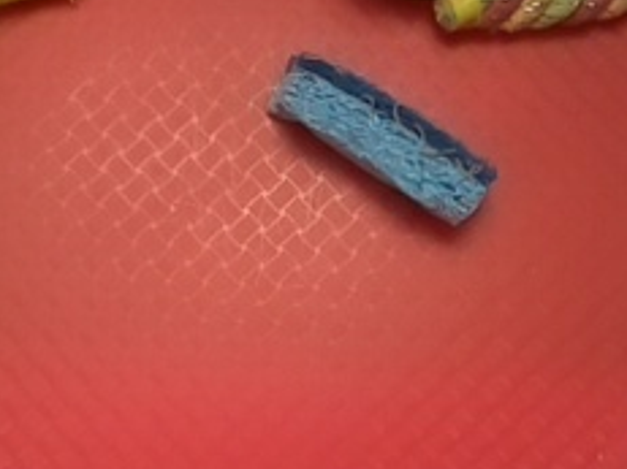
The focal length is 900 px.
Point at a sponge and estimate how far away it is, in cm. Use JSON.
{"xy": [386, 139], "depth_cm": 27.0}
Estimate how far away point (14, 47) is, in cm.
30.3
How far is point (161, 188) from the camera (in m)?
0.296
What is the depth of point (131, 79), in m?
0.300
